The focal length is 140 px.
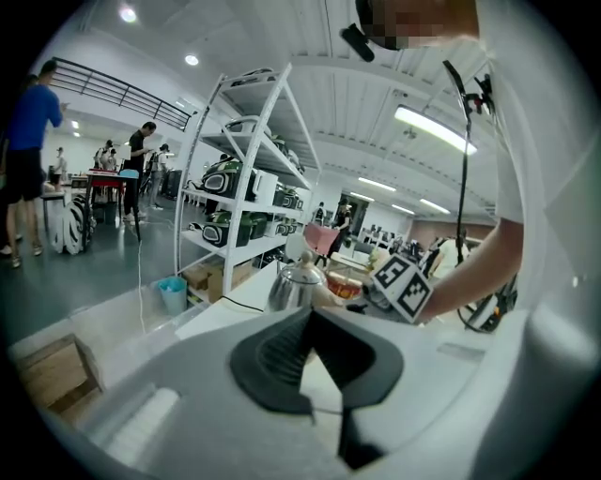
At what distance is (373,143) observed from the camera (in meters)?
2.555

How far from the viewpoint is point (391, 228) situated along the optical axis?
494.7cm

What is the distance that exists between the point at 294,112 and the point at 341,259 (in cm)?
117.8

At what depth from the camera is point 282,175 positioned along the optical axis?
1.729 m

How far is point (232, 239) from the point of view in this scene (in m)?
0.768

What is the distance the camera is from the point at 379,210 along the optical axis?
499.0cm

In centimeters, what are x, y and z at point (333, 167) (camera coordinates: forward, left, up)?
(453.1, -88.2, 243.0)

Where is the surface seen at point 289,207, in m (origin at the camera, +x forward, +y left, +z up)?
(1.794, 0.237, 0.391)

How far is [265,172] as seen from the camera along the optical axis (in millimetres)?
963

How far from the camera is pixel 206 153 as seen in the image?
13.398 ft

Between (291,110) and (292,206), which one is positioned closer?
(291,110)

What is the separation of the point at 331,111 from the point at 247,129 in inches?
78.84

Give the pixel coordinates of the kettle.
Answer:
(292, 285)

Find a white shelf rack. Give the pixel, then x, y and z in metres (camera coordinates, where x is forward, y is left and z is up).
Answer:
(244, 187), at (0.724, 0.352, 0.278)

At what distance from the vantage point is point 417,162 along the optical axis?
247.0 cm

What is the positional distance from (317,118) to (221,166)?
8.127ft

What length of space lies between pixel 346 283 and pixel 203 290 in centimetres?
119.9

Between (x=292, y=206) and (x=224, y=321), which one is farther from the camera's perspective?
(x=292, y=206)

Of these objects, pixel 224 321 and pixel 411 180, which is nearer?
pixel 224 321
